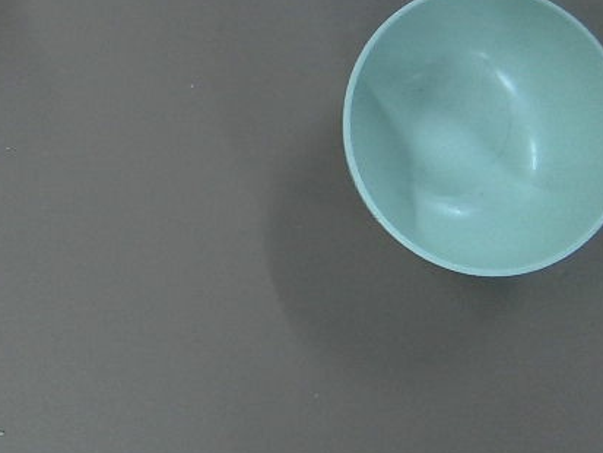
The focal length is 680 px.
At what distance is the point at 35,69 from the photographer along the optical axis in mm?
333

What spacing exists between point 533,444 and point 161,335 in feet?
0.660

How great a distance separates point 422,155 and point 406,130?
1.5 cm

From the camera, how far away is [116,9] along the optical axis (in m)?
0.340

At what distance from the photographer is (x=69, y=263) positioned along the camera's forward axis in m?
0.332

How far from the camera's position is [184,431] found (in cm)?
33.9

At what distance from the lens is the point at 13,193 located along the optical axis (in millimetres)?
329

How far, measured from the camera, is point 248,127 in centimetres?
35.0

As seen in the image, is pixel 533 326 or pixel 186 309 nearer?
pixel 186 309

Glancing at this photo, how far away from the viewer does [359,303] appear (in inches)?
14.05

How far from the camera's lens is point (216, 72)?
13.71 inches

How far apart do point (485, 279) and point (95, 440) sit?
21.6cm

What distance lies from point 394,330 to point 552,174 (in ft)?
0.367

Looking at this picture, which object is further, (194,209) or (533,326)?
(533,326)

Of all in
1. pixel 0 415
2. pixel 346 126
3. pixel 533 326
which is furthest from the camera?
pixel 533 326

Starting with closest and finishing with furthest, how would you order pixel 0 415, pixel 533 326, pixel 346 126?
pixel 346 126, pixel 0 415, pixel 533 326

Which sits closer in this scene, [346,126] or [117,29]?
[346,126]

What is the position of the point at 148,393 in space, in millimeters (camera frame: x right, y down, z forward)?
(-76, 83, 336)

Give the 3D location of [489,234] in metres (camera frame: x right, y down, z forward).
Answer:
(0.093, 0.004, 0.348)

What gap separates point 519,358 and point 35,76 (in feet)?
0.951

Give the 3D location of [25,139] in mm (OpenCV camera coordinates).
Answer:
(-139, -44, 331)

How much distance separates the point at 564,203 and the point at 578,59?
6.9 centimetres

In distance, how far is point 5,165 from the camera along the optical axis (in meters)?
0.328
